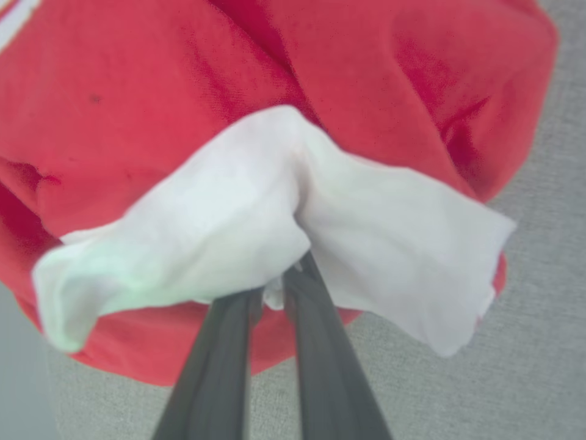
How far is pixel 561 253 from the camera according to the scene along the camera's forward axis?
0.393ft

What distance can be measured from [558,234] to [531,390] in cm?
7.4

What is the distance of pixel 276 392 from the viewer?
15.5 cm

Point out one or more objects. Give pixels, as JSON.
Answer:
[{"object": "garment", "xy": [143, 110]}]

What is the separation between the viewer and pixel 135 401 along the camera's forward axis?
0.570 ft

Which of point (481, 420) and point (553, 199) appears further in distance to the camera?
point (481, 420)

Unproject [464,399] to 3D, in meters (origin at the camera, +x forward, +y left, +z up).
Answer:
(0.141, -0.081, -0.085)

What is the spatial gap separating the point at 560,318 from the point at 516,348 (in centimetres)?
2.2

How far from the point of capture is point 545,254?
0.121m

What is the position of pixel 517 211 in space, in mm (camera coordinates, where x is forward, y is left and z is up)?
(118, -90, 3)

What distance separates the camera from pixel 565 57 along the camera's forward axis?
4.14 inches

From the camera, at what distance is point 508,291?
12.6 centimetres

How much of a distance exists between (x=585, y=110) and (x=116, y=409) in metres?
0.278

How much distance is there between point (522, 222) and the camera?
4.69 inches

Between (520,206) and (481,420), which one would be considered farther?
(481,420)

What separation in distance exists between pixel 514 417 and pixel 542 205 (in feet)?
0.336

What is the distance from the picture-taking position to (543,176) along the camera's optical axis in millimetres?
114
